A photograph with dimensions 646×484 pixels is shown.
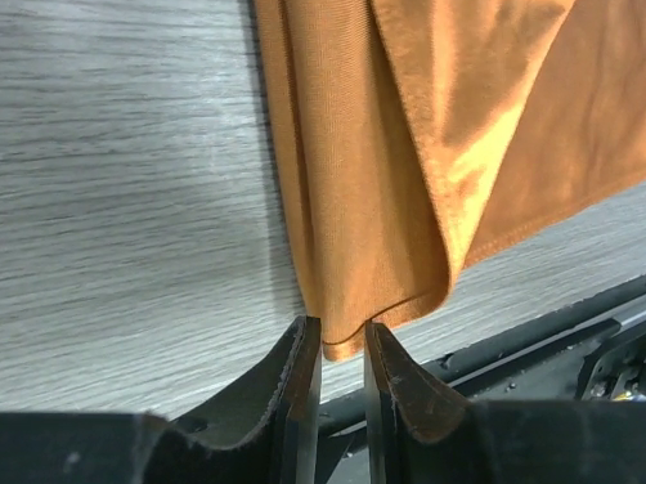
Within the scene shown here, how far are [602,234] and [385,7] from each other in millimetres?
223

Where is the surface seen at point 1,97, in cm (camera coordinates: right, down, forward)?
(-6.9, -3.1, 11.3)

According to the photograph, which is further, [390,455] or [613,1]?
[613,1]

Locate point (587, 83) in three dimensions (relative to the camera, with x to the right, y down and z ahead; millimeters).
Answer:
(118, -71, 222)

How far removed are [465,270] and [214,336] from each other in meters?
0.122

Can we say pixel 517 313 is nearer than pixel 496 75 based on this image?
No

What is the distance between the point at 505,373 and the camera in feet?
1.006

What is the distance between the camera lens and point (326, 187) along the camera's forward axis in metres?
0.153

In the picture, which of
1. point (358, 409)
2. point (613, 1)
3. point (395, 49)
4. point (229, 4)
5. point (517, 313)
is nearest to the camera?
point (229, 4)

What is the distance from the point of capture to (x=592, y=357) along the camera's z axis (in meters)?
0.359

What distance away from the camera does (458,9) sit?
160 millimetres

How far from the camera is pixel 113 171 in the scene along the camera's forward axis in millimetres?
132

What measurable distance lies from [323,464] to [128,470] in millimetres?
221

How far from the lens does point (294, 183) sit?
155mm

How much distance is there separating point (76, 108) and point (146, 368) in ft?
0.264

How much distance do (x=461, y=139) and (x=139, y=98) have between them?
10.3cm

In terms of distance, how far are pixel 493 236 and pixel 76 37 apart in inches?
7.07

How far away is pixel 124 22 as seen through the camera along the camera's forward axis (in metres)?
0.120

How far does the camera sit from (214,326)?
168mm

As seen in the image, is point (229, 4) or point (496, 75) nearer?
point (229, 4)

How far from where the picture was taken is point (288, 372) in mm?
100

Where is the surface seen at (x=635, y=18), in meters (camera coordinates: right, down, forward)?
(0.141, -0.101, 0.223)

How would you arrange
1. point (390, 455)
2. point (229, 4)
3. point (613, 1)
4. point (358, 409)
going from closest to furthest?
point (390, 455), point (229, 4), point (613, 1), point (358, 409)
